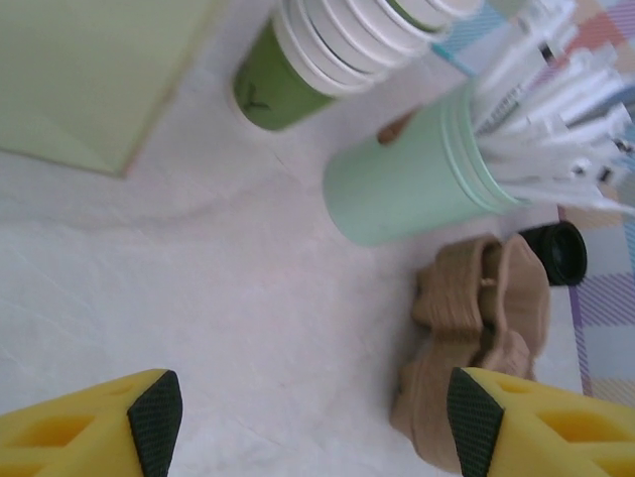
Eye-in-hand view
Judging from the image, how far is the small black round lid near (556, 253) from the point at (509, 230), in centimetres? Just the number.
7.1
Of the small black round lid near (556, 253) and the point at (228, 112), which sits deeper in the scene?
small black round lid near (556, 253)
Report the point-to-point distance between the point at (228, 112) and the point at (568, 266). (in centimetres) Just the number.
51.0
the point at (568, 266) vs the point at (247, 419), which is further away
point at (568, 266)
I'd like the distance from the camera to the point at (509, 230). (in centimetres) Just the number.
59.7
